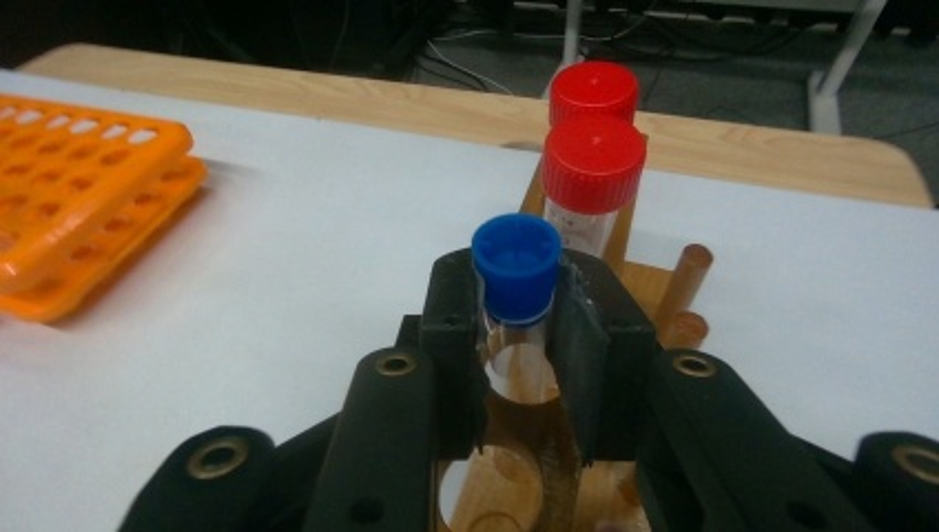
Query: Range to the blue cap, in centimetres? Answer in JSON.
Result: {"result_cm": 9}
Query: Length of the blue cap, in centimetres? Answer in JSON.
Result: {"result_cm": 2}
